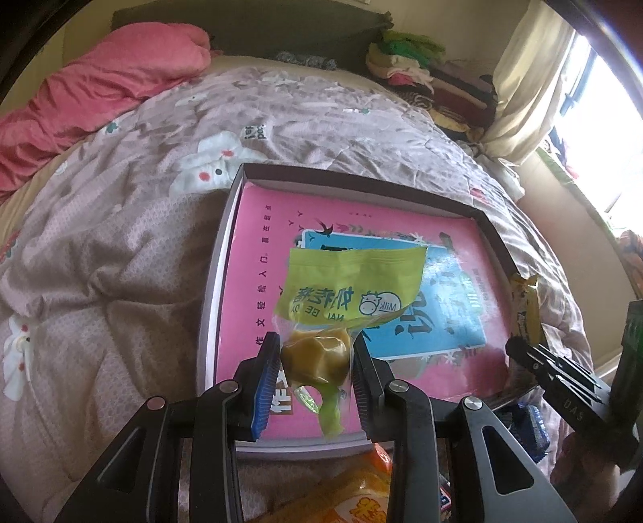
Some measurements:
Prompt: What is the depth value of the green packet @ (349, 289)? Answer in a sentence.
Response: In this image, the depth of the green packet @ (349, 289) is roughly 0.111 m.

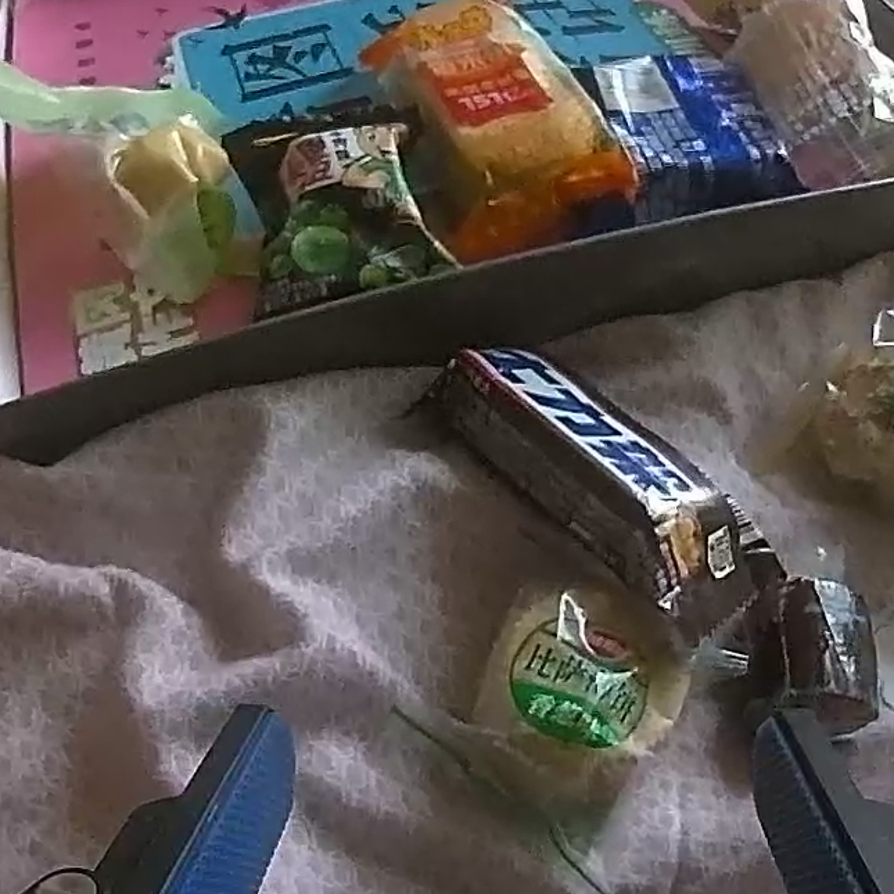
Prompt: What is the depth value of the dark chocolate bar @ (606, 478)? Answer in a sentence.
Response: In this image, the depth of the dark chocolate bar @ (606, 478) is roughly 0.157 m.

